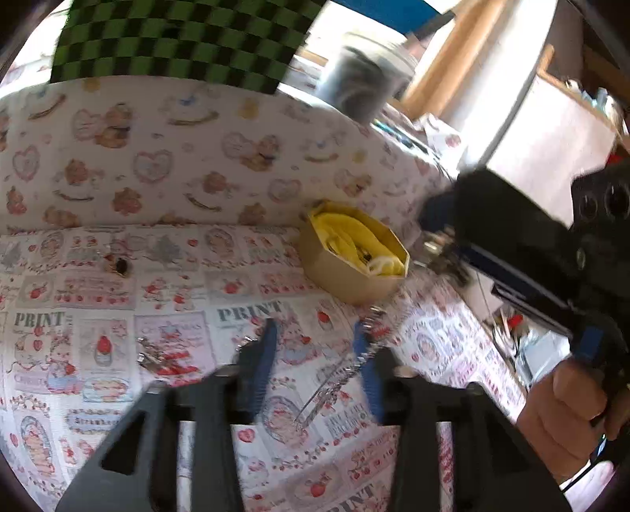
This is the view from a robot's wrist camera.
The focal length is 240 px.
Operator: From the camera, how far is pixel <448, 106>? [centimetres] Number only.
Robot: 35.6
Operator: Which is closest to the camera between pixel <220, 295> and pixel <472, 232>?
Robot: pixel <472, 232>
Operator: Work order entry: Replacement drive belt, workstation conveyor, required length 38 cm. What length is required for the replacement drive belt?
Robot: The required length of the replacement drive belt is 38 cm.
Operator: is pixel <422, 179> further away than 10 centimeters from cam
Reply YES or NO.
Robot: YES
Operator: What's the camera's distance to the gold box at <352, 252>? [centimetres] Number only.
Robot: 27.4
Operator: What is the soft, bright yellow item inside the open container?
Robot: A piece of yellow cloth
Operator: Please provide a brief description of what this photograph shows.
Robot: A gripper holds a shiny, silvery chain-like item above a table covered with patterned fabric, on which small pieces of jewelry and an open container with yellow cloth rest, while a hand holds a black device at the right.
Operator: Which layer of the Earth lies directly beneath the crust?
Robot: The mantle lies directly beneath the Earth's crust.
